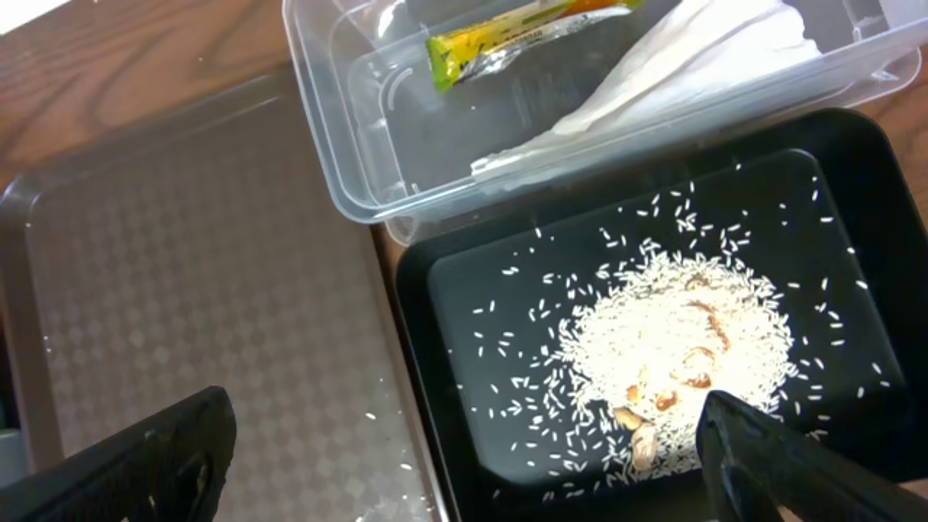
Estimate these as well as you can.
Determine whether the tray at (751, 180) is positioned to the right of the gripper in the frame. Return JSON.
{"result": true}
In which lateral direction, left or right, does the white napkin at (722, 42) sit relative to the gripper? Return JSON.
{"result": "right"}
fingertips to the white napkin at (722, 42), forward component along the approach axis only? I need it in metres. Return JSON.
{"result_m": 0.232}
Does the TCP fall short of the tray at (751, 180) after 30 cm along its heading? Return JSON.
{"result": false}
